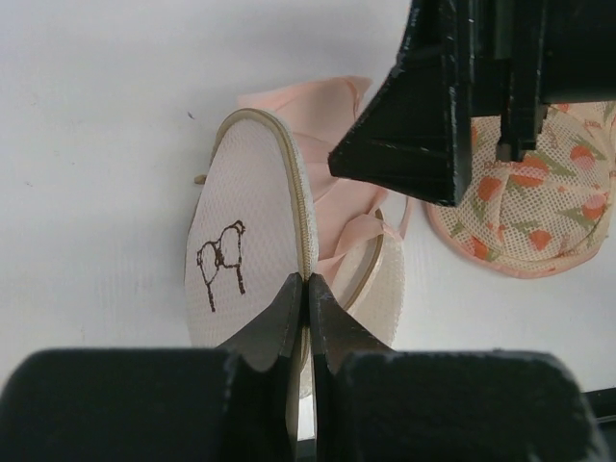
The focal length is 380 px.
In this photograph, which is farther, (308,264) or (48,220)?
(48,220)

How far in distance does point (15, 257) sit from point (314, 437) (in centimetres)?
30.5

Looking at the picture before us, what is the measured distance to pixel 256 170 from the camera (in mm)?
172

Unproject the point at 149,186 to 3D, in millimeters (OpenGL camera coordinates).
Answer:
(-127, 40, -298)

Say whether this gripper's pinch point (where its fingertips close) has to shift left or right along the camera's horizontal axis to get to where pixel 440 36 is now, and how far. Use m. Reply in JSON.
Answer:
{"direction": "right", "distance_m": 0.048}

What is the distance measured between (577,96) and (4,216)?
1.190 ft

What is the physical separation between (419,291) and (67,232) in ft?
0.956

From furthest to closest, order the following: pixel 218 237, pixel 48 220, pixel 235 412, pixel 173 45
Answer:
1. pixel 173 45
2. pixel 48 220
3. pixel 218 237
4. pixel 235 412

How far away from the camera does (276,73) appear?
324 mm

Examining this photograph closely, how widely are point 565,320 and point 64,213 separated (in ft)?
1.498

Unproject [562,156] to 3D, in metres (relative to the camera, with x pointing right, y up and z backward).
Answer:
(0.212, 0.068, -0.314)

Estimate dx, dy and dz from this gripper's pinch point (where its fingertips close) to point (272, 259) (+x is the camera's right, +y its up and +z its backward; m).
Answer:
(-0.014, 0.008, -0.006)

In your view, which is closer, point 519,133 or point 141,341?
point 519,133

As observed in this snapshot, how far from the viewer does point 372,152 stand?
192 mm

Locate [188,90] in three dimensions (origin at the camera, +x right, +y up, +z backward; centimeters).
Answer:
(-10.0, 12.0, -30.9)

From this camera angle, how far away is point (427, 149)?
171 mm

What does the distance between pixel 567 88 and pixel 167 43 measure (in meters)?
0.288

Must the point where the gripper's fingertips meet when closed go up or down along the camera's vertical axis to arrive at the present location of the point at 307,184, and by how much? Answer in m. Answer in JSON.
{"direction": "up", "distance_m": 0.038}

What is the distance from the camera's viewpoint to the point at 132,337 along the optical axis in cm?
28.9

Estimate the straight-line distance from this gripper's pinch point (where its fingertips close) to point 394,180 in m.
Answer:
0.075

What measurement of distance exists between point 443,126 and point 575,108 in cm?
26.0

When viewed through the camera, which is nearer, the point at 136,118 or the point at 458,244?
the point at 136,118

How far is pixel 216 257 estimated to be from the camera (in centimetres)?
19.0

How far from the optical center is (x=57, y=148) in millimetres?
287

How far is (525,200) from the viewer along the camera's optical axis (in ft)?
1.017

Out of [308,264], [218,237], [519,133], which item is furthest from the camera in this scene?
[218,237]

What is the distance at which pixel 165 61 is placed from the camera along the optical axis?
1.005ft
